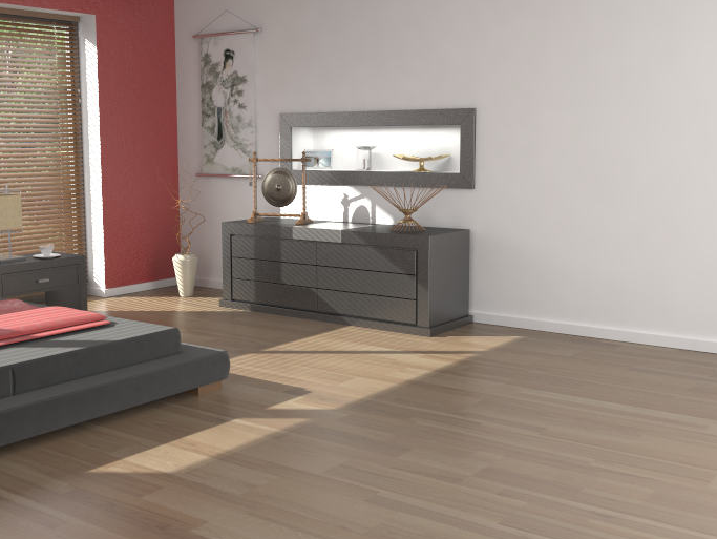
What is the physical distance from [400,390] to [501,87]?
7.47ft

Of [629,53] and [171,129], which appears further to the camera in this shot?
[171,129]

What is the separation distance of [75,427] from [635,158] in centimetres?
341

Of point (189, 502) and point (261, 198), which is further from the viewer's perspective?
point (261, 198)

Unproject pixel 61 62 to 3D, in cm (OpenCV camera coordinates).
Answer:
(-219, -152, 672)

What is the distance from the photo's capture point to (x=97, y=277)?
23.1ft

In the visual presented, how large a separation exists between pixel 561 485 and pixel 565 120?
2900 mm

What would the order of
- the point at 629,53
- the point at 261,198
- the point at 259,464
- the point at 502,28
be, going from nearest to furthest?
the point at 259,464 < the point at 629,53 < the point at 502,28 < the point at 261,198

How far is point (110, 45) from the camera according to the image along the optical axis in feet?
22.5

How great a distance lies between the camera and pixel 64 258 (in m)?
6.01

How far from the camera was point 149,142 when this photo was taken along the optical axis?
7.24 meters

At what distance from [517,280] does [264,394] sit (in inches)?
85.3

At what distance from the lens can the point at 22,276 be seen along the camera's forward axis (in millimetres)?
5763

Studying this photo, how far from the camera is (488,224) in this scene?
597cm

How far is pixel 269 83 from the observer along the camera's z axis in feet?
22.5

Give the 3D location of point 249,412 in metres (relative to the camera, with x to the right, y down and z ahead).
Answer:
(-0.48, 0.63, 4.07)

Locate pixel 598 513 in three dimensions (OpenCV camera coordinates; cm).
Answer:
(76, 78, 303)

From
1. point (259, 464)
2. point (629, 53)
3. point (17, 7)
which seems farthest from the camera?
point (17, 7)

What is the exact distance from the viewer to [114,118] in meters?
6.94

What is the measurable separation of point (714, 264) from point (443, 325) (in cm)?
156

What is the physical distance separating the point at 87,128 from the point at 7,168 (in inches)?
28.8

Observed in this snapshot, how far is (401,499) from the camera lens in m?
3.11
